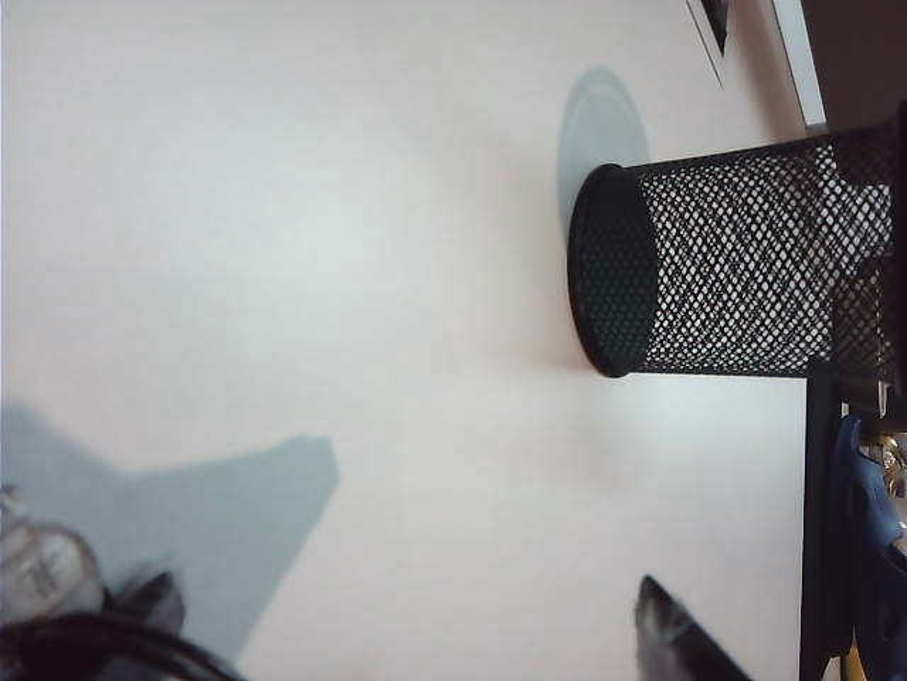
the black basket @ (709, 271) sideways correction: 3.7 in right
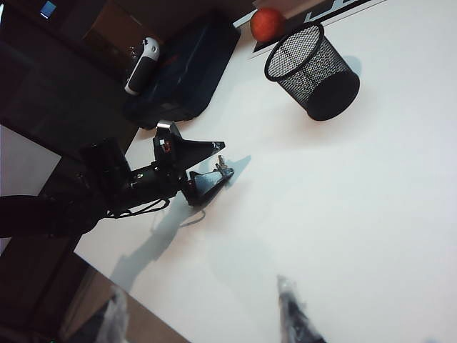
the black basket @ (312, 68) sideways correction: 3.9 in right
